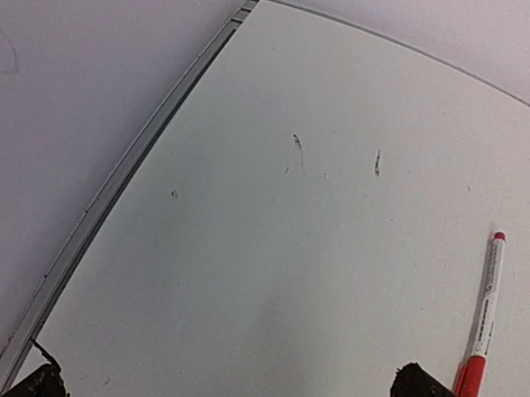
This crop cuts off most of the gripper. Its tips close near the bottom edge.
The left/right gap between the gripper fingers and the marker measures 15 cm to the right.
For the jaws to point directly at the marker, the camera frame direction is down.
